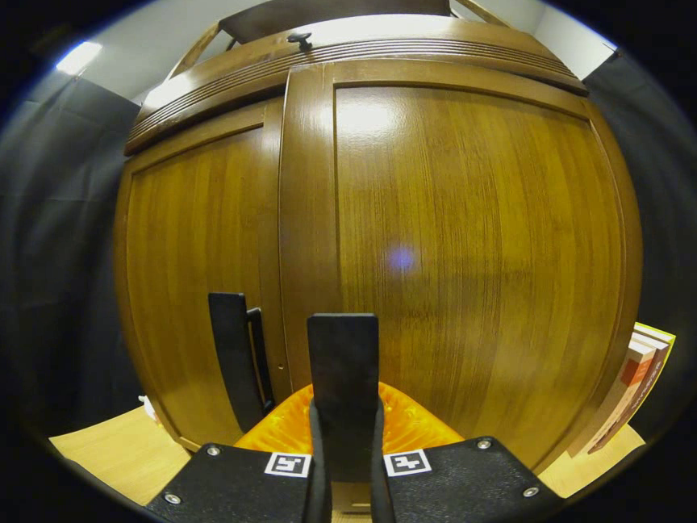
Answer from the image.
point (534, 316) depth estimate = 145mm.
point (300, 401) distance from viewpoint = 112mm.
range to point (409, 85) = 158mm.
